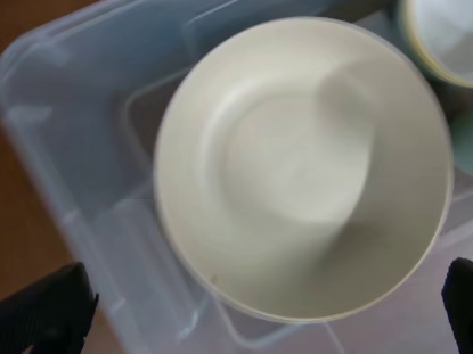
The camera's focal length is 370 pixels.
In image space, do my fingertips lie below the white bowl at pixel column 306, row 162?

Yes.

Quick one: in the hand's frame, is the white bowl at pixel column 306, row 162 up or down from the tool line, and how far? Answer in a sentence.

Move 0.067 meters down.

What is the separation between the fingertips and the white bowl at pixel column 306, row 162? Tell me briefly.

Roughly 0.204 meters.

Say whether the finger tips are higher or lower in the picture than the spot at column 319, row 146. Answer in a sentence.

In the picture, the finger tips appear lower than the spot at column 319, row 146.

